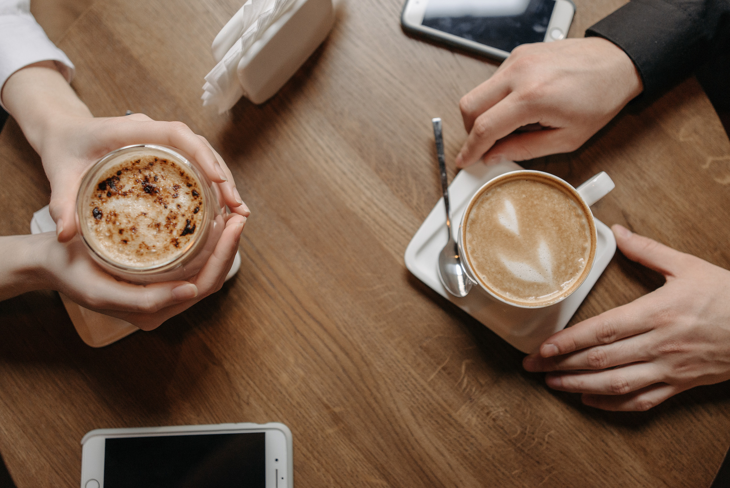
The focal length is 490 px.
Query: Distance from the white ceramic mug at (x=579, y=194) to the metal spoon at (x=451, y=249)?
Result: about 9.4 cm
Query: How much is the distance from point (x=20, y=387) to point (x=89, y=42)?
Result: about 26.1 cm
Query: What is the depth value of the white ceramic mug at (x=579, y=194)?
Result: about 32.3 cm
